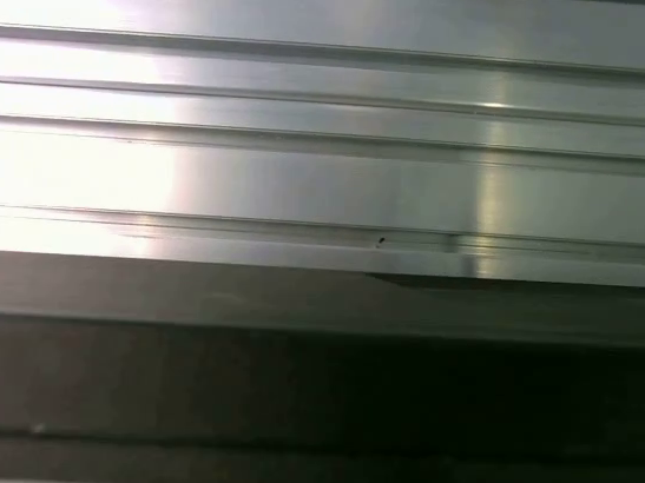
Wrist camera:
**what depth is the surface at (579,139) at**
about 8.2 in

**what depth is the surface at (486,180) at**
about 8.3 in

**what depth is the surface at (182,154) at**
about 8.2 in

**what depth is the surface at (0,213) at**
about 8.2 in

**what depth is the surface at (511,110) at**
about 8.1 in

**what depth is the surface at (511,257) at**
about 8.4 in

